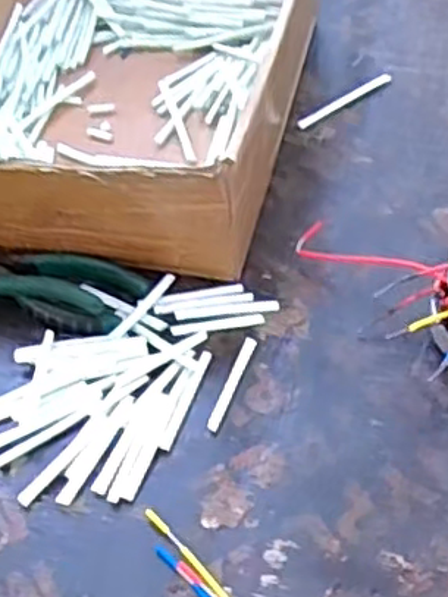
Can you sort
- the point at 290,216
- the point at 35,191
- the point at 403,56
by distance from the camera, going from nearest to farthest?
the point at 35,191, the point at 290,216, the point at 403,56

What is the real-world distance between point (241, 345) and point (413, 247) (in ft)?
0.457

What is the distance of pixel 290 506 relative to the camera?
1.366 ft

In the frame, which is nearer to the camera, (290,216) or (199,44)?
(290,216)

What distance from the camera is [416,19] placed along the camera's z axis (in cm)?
70.1

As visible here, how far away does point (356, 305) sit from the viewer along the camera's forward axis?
1.628 feet

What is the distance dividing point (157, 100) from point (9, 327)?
0.726 feet

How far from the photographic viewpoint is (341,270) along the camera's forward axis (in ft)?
1.704

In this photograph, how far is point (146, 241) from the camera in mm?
507

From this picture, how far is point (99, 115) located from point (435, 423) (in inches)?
13.44

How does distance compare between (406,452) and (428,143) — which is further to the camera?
(428,143)

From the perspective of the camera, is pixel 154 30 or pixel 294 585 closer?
pixel 294 585

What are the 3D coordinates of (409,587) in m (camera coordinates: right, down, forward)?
(0.087, 0.136, 0.382)

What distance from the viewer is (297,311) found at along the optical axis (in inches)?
19.58

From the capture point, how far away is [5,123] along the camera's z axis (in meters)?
0.609

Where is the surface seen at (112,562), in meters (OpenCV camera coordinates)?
(-0.054, 0.129, 0.402)

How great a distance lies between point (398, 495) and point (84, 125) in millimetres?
358

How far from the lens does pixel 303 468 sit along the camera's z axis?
0.431 meters

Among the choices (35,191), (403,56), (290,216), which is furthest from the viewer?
(403,56)

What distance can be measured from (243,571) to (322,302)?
0.174m

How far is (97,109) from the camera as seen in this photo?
63.4 cm

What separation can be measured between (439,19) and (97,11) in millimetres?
278

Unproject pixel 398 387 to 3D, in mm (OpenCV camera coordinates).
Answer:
(97, 50, 459)
